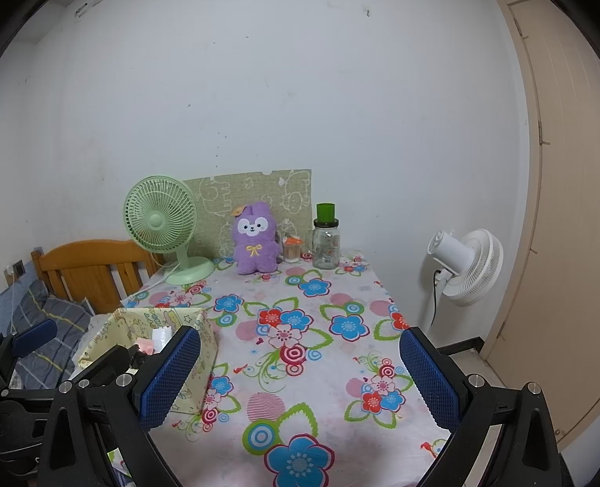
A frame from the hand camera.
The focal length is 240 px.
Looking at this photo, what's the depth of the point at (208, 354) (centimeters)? 34.7
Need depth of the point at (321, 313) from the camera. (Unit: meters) 0.506
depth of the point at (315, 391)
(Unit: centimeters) 31.5
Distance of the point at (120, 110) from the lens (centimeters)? 60.2
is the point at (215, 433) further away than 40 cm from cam No.
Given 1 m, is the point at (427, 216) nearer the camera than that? Yes.
